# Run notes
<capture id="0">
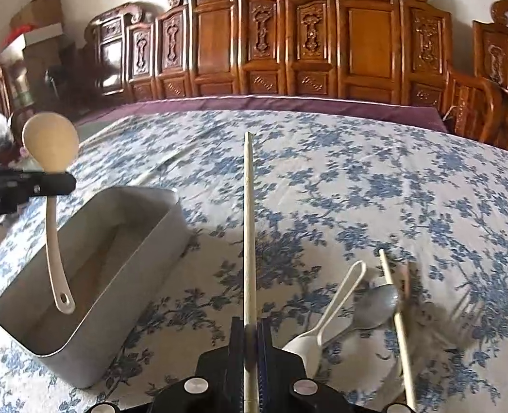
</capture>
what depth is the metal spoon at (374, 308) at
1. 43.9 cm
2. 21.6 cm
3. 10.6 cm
2
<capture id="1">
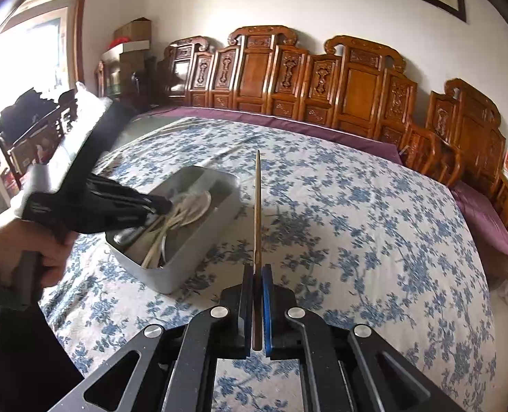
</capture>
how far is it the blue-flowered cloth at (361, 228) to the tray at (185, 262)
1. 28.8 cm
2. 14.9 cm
1
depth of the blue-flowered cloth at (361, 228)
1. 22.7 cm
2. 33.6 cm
2
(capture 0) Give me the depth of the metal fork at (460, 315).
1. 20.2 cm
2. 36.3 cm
1
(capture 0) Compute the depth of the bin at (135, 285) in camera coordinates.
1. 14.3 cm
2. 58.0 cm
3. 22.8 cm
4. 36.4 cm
3
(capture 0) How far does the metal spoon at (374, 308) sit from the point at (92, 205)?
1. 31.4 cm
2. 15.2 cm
1
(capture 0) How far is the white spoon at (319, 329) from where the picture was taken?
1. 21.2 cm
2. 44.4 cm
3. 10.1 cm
1
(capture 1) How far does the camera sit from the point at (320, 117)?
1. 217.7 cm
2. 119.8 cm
2
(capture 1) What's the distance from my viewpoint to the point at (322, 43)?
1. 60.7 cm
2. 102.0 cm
2
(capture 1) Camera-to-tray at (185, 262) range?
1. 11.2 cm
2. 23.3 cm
2
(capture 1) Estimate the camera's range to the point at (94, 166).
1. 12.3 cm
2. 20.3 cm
1
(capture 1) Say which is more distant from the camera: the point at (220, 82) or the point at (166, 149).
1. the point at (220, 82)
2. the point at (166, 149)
1
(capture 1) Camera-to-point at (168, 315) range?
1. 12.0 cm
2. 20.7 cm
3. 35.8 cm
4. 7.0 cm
2
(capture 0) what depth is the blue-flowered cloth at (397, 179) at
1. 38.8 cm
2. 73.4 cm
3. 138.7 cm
1
